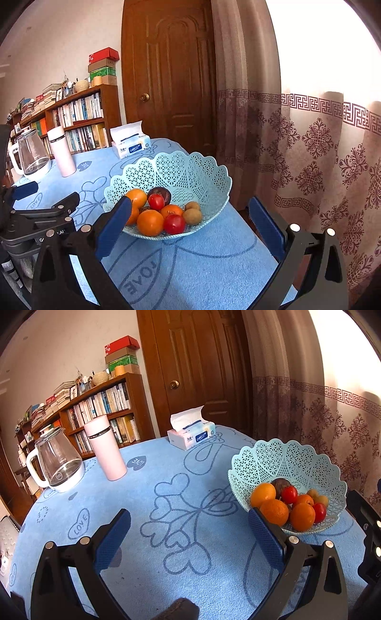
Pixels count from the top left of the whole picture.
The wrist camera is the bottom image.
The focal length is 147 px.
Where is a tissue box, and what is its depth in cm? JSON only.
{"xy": [190, 436], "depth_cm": 40.3}
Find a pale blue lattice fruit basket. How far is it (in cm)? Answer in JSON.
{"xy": [285, 458], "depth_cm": 26.0}
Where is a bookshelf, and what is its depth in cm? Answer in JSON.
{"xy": [95, 405], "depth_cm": 94.0}
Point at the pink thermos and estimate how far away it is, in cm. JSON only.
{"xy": [106, 448], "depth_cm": 30.3}
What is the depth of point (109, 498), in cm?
28.5
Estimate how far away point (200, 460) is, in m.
0.353
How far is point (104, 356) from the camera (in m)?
0.783
